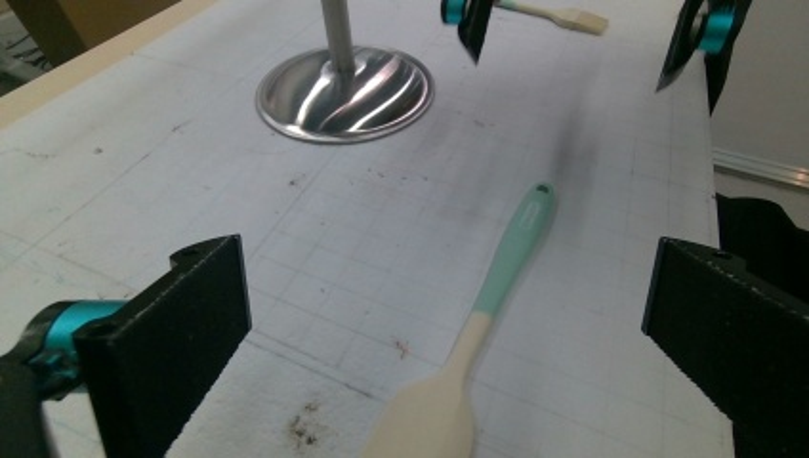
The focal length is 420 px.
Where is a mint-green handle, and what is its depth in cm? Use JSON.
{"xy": [529, 222], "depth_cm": 24.7}
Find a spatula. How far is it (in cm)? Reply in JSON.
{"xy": [426, 424], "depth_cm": 17.9}
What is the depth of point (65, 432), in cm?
17.8
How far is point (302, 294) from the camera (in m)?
0.222
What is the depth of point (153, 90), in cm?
35.3
